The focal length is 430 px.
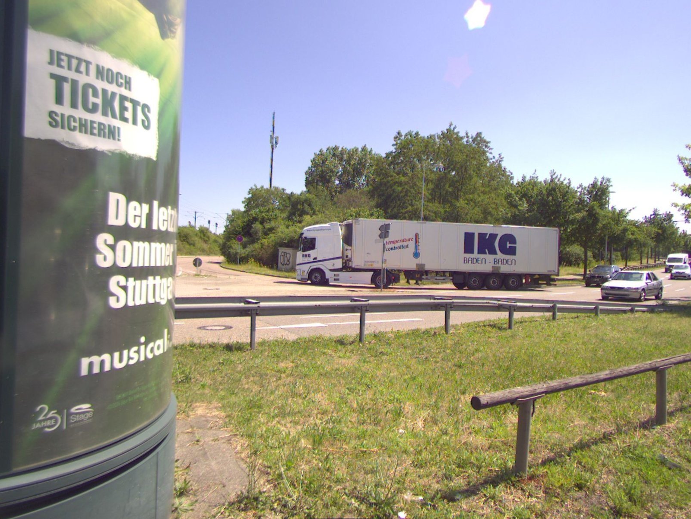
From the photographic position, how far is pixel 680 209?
57.1ft

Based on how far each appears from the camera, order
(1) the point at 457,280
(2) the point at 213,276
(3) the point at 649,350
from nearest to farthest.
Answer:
(3) the point at 649,350
(2) the point at 213,276
(1) the point at 457,280

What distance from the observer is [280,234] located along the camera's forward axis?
4089cm

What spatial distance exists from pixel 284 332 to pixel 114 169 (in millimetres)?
7132

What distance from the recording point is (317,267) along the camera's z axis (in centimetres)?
2658

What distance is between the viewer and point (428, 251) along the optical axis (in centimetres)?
2617

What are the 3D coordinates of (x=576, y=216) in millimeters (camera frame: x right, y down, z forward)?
(20516, -3681, 37631)

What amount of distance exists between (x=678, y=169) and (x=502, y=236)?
1172cm

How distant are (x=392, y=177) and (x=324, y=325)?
1266 inches

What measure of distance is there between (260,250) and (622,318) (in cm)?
3721

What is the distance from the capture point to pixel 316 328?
9.25m

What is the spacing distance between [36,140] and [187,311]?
5271mm

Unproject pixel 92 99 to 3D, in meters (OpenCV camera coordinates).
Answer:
(-0.97, -0.58, 1.63)

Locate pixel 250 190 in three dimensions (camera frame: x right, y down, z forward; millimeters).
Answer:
(-11853, -8235, 53248)

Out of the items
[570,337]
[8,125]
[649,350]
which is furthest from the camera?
[570,337]

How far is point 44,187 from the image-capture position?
149cm

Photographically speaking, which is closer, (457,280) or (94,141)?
(94,141)

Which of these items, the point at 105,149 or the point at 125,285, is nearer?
the point at 105,149

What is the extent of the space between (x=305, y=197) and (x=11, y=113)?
46.8 m

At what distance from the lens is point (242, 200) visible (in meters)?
53.3

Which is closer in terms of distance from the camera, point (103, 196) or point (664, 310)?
point (103, 196)

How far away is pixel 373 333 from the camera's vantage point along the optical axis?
26.3 ft

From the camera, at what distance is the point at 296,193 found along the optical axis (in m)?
48.1
